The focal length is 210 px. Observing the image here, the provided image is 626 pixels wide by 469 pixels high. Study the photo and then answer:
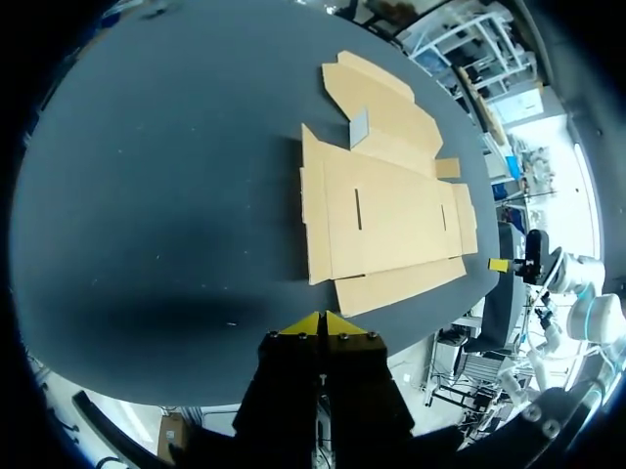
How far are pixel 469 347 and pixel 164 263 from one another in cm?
147.8

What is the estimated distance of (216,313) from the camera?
140 mm

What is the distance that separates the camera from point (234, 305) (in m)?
0.148

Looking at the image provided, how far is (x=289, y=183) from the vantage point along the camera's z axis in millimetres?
180

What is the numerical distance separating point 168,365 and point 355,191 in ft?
0.823

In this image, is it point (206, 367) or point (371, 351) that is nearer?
point (371, 351)

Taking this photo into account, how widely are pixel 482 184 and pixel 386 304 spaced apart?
579mm

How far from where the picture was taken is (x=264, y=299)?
0.525 feet

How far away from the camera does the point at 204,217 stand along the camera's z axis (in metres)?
0.142

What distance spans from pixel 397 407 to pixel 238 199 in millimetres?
168

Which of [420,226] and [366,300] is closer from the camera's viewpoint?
[366,300]

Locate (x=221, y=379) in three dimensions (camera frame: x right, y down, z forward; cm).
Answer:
(-8.6, 11.9, 13.2)

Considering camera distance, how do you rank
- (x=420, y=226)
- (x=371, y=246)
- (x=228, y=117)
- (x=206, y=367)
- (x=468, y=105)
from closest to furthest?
(x=206, y=367), (x=228, y=117), (x=371, y=246), (x=420, y=226), (x=468, y=105)

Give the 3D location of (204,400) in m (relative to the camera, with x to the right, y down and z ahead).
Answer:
(-0.105, 0.142, 0.120)

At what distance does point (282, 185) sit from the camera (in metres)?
0.176

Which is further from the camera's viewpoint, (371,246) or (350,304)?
(371,246)

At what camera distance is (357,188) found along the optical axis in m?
0.220

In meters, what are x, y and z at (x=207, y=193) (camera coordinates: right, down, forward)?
(-0.092, -0.039, 0.144)

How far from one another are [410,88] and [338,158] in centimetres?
31.6

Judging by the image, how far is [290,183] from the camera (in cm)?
18.1

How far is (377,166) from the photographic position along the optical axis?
0.239 meters

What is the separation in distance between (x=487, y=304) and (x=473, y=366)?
889 mm

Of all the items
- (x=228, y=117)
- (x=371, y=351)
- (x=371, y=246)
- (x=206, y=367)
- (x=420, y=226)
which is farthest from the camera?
(x=420, y=226)
